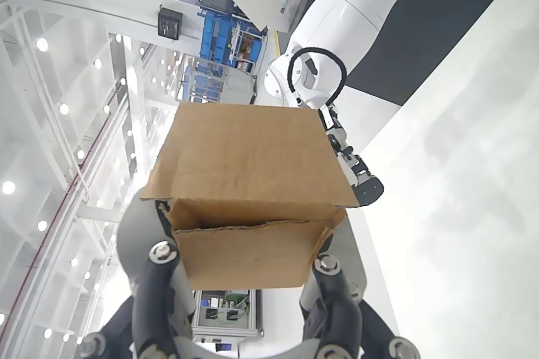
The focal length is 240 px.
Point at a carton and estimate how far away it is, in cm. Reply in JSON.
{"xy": [246, 174], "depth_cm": 9.7}
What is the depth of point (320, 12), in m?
0.340
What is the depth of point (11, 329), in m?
4.807
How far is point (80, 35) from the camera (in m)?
5.945
